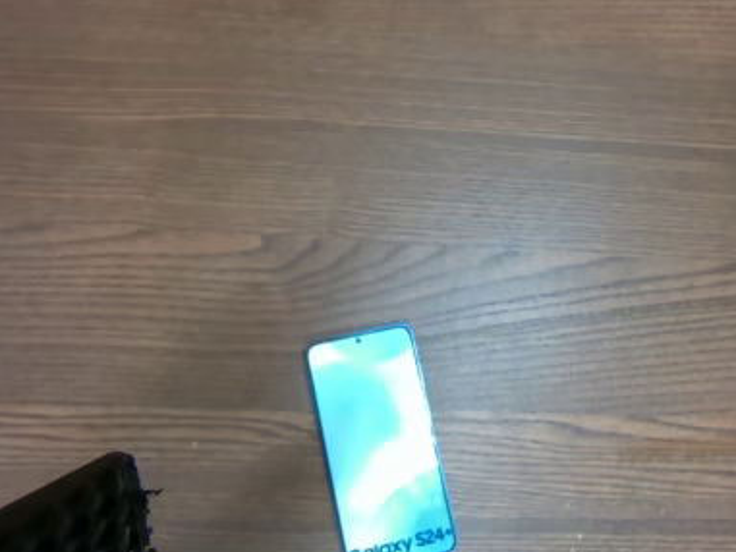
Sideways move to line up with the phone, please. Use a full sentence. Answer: Relative to the jaws, the side-to-side position of the phone is 0.04 metres to the left.
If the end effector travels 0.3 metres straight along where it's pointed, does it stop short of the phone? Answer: Nope
